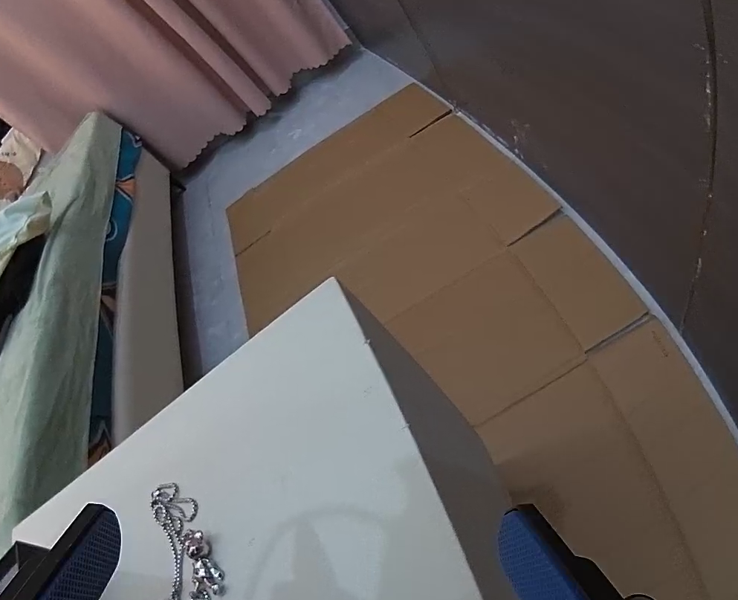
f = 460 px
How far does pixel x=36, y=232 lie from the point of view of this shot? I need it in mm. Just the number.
713
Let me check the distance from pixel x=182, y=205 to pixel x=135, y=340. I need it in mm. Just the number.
862
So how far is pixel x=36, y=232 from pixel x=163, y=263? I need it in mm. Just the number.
372
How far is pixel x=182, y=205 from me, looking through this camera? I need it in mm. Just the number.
1503
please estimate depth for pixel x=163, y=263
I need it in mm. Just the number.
1058
